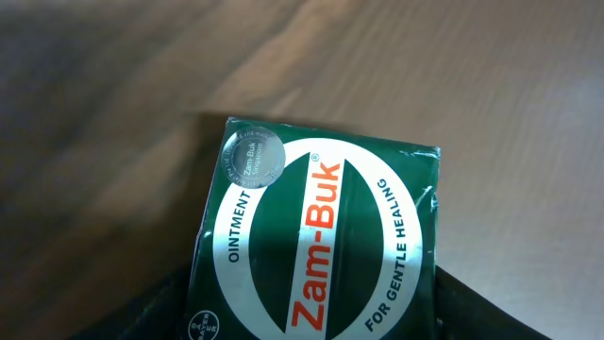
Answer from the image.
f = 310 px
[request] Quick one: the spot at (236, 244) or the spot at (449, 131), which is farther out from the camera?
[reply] spot at (449, 131)
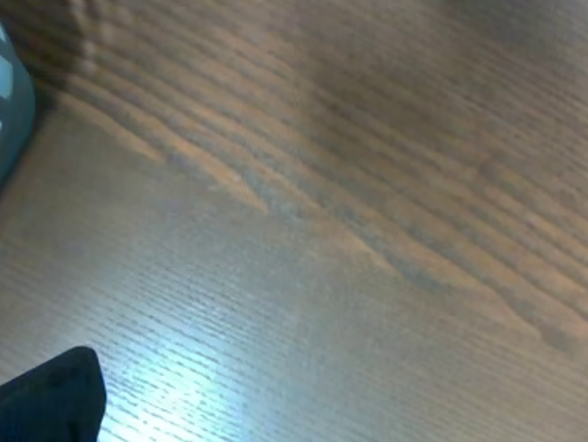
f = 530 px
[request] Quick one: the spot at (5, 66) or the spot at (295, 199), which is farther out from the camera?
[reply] spot at (295, 199)
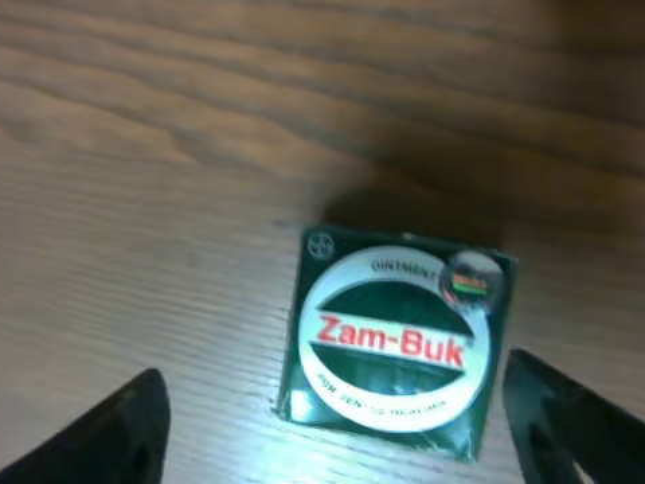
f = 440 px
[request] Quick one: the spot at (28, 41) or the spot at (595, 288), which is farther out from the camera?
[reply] spot at (28, 41)
